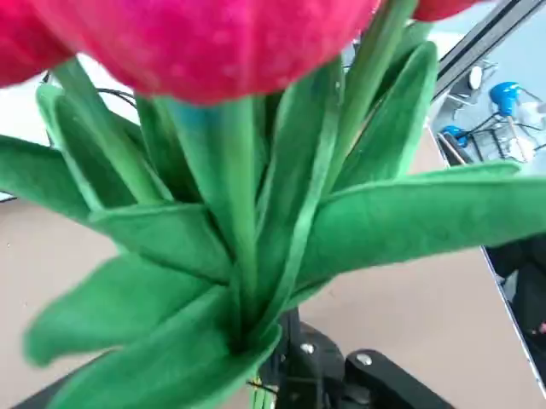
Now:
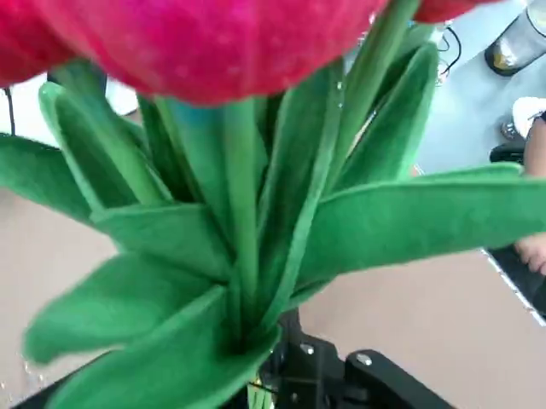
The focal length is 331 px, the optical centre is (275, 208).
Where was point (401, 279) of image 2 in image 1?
[439, 335]
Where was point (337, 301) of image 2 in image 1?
[382, 333]
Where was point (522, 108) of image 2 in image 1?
out of view
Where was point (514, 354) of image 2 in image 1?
out of view
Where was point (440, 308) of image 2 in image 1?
[466, 370]
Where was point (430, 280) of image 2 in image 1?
[464, 344]
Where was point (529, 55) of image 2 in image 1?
out of view
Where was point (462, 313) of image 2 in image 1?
[484, 381]
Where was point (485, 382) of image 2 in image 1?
out of view
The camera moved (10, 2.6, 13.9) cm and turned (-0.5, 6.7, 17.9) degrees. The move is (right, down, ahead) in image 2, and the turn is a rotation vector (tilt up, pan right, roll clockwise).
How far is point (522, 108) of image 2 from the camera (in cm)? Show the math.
Match in image 1: out of view, so can't triangulate
Depth by eye ≈ 154.3 cm
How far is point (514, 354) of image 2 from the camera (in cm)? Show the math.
Match in image 1: out of view, so can't triangulate
Depth by eye ≈ 55.8 cm
